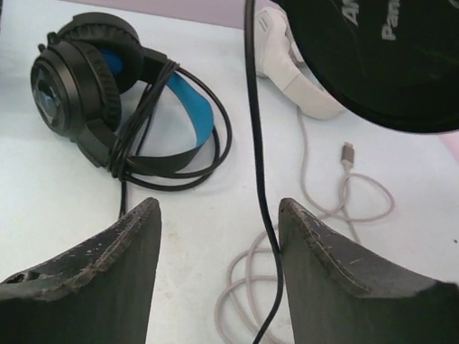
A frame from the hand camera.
1. Suppose a robot labels objects in order along a horizontal pass, and the bulky white headphones @ (279, 56) gets an earlier label than the small thin black on-ear headphones @ (93, 62). Did it start at the left or right?
(1) right
(2) left
1
2. To swap the bulky white headphones @ (279, 56) and the small thin black on-ear headphones @ (93, 62), which way should someone at the camera slide the small thin black on-ear headphones @ (93, 62), right or left?
(1) left
(2) right
2
